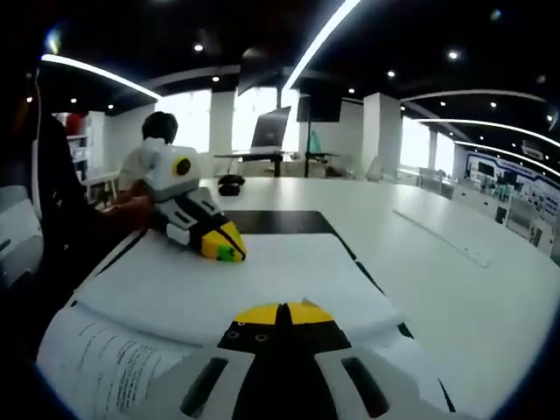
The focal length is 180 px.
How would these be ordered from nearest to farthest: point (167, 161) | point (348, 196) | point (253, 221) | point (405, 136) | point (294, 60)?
point (167, 161) < point (253, 221) < point (348, 196) < point (294, 60) < point (405, 136)

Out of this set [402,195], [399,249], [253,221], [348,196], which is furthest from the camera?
[402,195]

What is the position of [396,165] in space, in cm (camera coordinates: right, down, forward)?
(288.3, -126.2, 392.9)

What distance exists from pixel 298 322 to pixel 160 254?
0.203 meters

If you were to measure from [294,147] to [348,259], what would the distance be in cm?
439.7

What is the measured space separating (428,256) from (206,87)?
17.208 ft

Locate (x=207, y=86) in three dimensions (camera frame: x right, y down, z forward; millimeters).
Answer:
(-1919, -3321, 3608)

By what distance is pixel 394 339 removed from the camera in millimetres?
100

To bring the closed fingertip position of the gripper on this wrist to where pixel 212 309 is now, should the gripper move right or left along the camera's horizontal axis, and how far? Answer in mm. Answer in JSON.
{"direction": "left", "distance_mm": 69}

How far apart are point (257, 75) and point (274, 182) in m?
0.684

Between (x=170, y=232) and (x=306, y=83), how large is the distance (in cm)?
485.7

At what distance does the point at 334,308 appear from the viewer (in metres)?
0.136

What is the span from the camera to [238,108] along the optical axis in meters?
3.964

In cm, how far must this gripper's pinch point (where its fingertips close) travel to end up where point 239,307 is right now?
5.2

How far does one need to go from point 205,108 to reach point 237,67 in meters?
1.399

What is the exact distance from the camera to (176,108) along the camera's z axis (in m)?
3.671

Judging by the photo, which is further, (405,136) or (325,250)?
(405,136)

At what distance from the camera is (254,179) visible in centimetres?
77.8

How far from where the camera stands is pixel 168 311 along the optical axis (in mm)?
118

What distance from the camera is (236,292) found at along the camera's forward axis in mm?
154

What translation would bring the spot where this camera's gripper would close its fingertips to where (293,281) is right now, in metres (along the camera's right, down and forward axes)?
(-0.001, 0.009, 0.047)

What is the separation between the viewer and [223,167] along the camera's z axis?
4.348 meters

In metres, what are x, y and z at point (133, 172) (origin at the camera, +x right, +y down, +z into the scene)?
(-0.901, -0.259, 0.828)

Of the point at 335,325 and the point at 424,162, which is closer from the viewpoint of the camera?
the point at 335,325

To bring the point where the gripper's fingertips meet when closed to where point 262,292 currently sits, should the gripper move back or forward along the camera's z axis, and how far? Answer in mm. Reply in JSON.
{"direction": "forward", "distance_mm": 29}

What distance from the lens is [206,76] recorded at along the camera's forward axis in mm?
3215

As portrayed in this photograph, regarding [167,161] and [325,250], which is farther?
[325,250]
